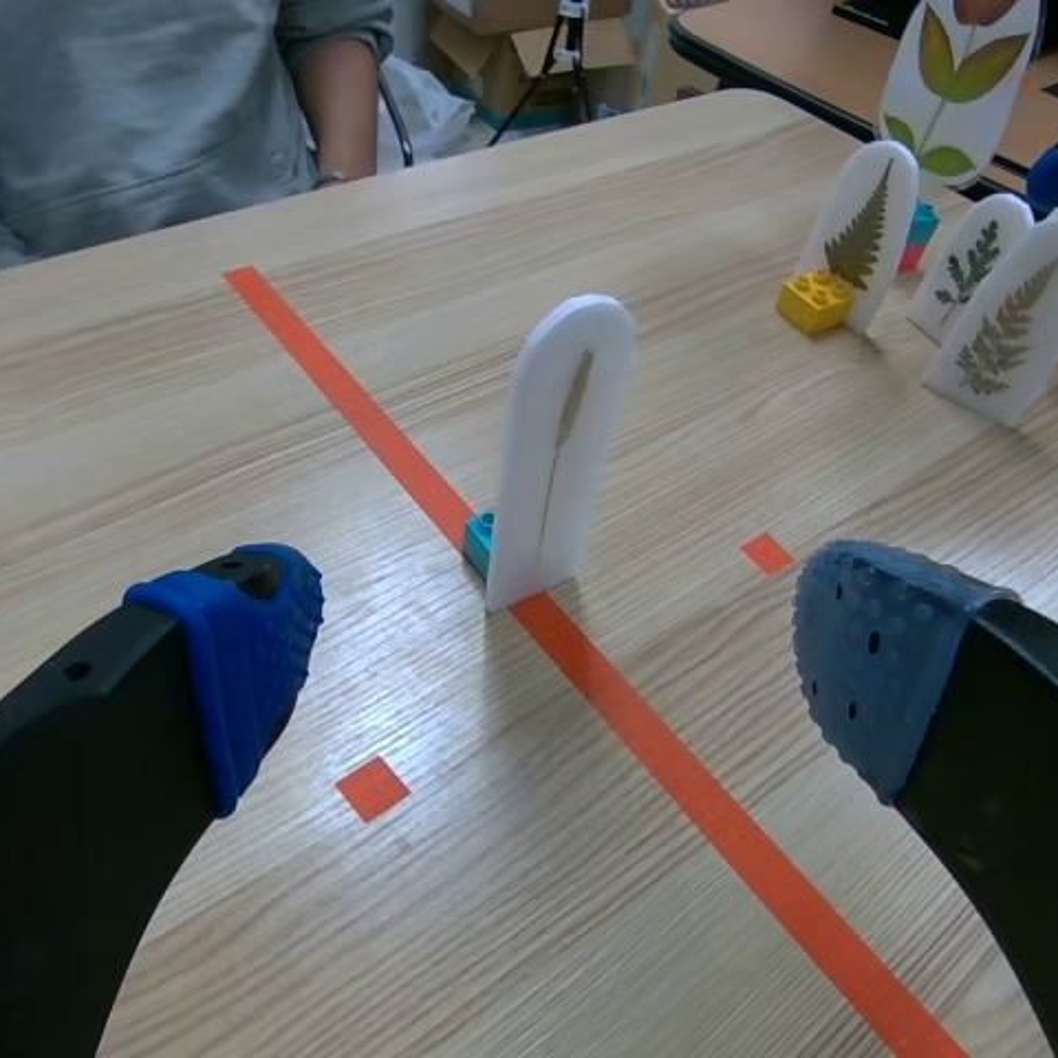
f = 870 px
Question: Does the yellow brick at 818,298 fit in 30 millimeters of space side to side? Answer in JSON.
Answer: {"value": false}

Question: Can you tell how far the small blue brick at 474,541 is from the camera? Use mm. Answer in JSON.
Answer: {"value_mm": 384}

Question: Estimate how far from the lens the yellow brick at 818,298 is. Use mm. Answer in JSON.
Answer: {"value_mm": 525}

